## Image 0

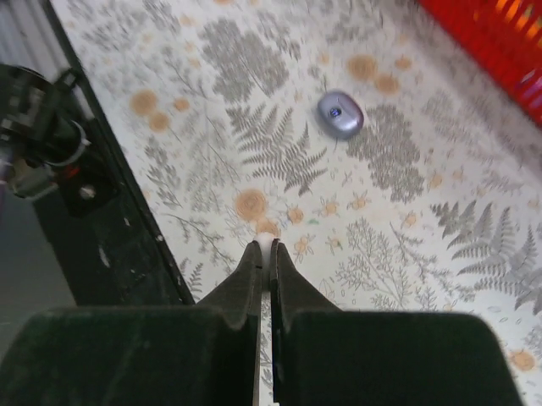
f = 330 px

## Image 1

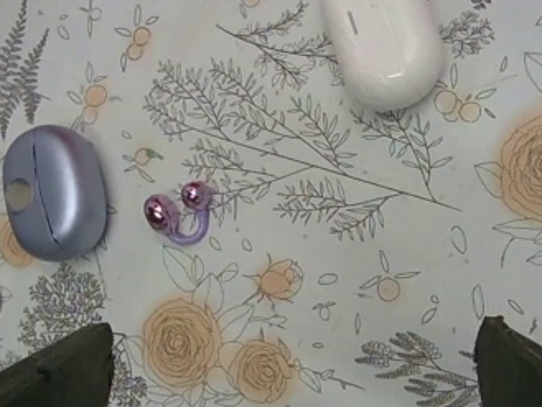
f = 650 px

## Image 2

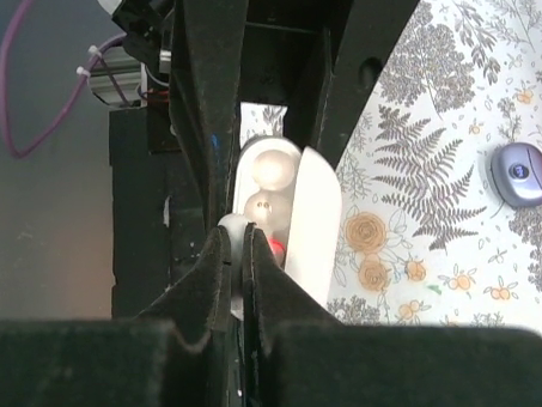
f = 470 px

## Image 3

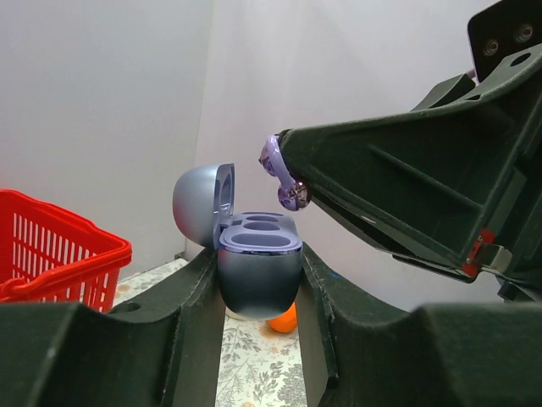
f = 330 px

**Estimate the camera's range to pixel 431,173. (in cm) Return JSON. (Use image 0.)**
{"value_cm": 40.2}

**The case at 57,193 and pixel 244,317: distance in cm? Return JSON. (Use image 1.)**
{"value_cm": 10.1}

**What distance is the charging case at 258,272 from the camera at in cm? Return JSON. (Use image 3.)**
{"value_cm": 9.6}

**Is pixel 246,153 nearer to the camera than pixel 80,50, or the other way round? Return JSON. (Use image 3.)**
{"value": "pixel 80,50"}

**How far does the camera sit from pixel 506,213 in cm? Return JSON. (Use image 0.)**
{"value_cm": 38.2}

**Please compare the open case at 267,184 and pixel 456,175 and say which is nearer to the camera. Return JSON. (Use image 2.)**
{"value": "open case at 267,184"}

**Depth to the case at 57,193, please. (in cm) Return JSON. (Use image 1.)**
{"value_cm": 29.3}

